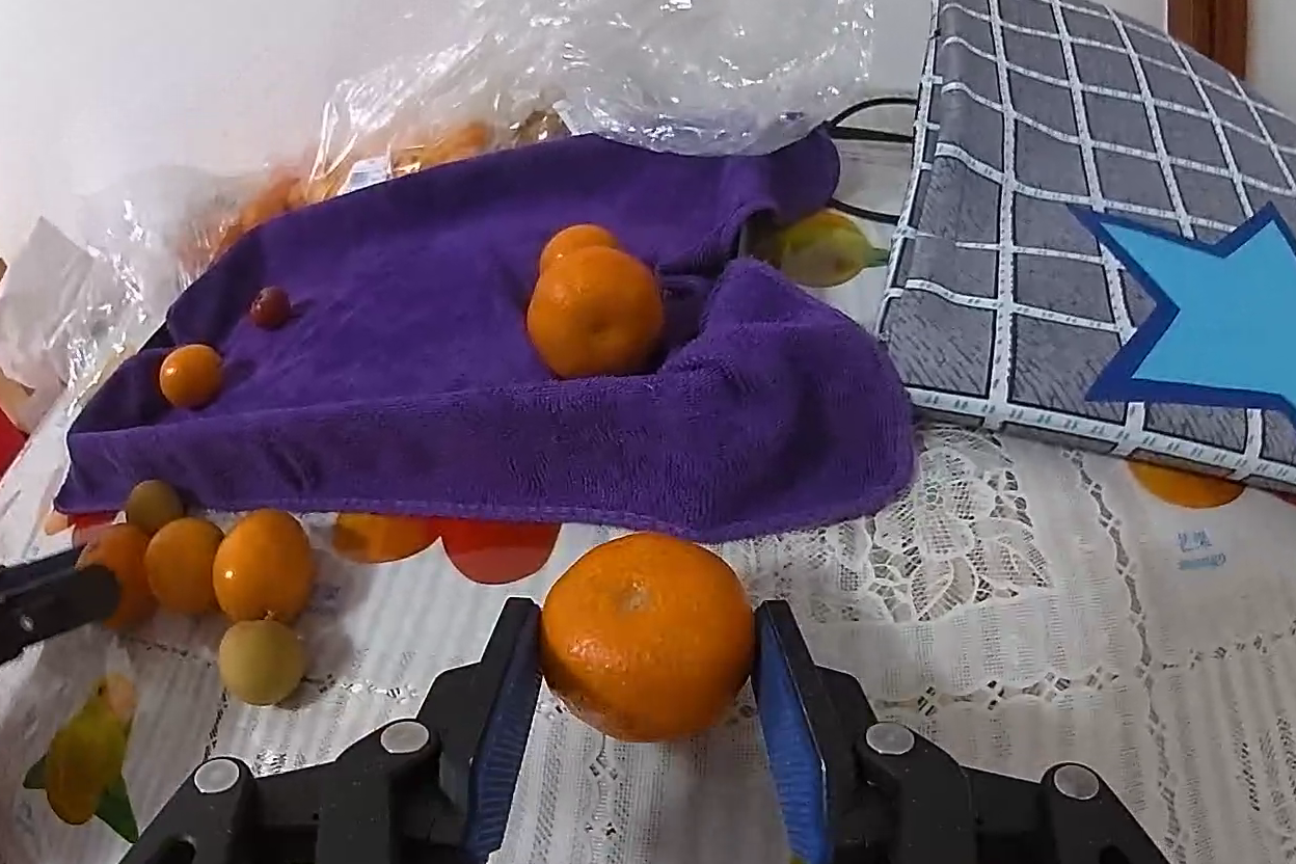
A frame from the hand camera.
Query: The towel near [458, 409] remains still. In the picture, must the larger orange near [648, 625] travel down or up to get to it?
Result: up
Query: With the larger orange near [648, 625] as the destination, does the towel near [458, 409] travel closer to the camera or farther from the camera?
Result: closer
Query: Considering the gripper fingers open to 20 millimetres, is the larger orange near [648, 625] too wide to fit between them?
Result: yes
